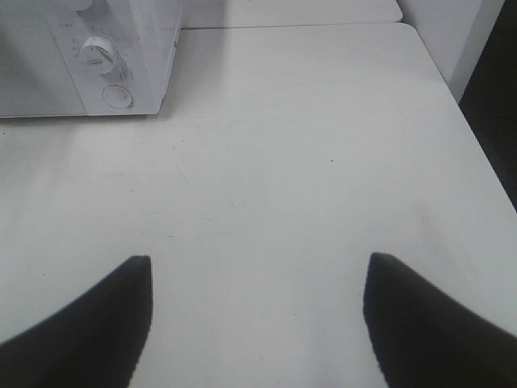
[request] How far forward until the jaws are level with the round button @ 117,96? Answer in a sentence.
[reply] Along the gripper's pointing direction, the round button @ 117,96 lies ahead of the fingertips by 40.7 centimeters.
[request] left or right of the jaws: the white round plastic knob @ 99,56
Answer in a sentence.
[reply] Horizontally, the white round plastic knob @ 99,56 is offset from the gripper to the left.
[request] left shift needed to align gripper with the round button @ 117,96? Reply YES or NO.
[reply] YES
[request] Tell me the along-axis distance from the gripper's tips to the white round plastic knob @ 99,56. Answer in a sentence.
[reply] To be level with the white round plastic knob @ 99,56, the gripper must still advance 36.1 centimeters.
